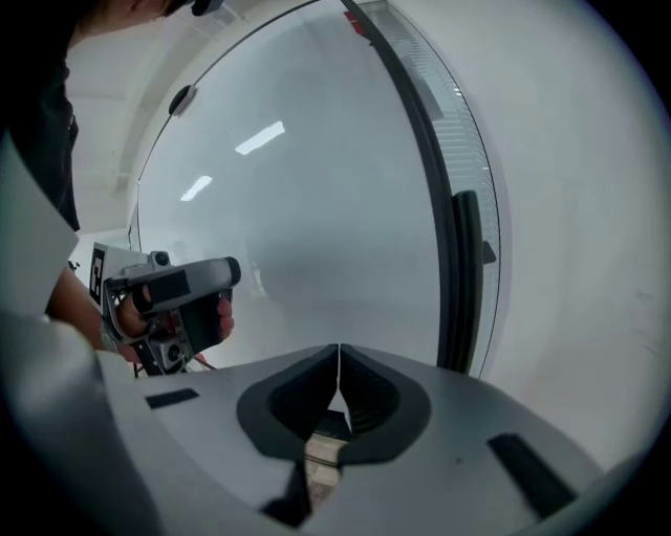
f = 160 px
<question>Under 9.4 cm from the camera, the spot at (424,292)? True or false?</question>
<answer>False</answer>
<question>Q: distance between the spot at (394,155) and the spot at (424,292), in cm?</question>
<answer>Approx. 14.3 cm</answer>
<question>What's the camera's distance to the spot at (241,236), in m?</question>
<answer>Approx. 0.216 m</answer>
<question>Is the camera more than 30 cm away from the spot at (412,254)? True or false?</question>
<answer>False</answer>
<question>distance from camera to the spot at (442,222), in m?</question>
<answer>Approx. 0.130 m</answer>
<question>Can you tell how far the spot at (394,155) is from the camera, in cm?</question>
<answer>Approx. 13.3 cm</answer>
